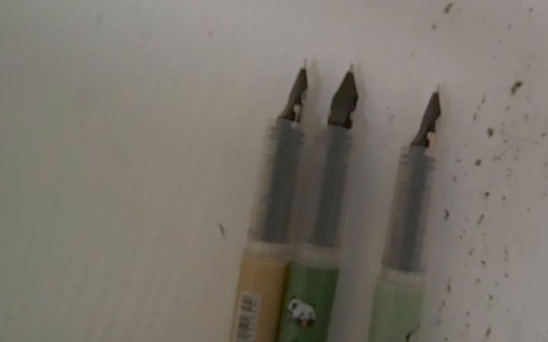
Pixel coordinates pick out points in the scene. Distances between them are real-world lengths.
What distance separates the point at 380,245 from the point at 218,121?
5.1cm

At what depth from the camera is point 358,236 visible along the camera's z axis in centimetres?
10.3

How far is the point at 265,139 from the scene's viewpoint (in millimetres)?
110

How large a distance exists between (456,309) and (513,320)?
1.4cm

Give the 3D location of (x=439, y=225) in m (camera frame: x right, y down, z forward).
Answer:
(0.041, 0.012, 0.097)

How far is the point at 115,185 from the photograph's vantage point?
12.4 cm

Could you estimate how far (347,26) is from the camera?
10.9 centimetres

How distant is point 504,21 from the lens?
3.78 inches

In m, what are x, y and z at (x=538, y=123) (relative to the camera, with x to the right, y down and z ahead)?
(0.064, -0.011, 0.091)

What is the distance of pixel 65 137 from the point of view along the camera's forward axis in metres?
0.13

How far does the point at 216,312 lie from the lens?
11.3 cm

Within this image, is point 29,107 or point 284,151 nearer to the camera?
point 284,151

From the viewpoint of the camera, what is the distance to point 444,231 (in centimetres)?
9.6

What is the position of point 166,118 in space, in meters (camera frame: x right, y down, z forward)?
(-0.025, -0.012, 0.121)

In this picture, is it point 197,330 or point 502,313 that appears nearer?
point 502,313

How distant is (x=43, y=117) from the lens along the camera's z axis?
0.433 ft

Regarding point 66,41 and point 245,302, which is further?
point 66,41

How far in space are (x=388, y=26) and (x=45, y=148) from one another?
9.4 cm

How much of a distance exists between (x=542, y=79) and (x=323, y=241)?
0.07 m

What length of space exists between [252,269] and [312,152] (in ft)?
0.10

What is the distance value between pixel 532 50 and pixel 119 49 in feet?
0.35
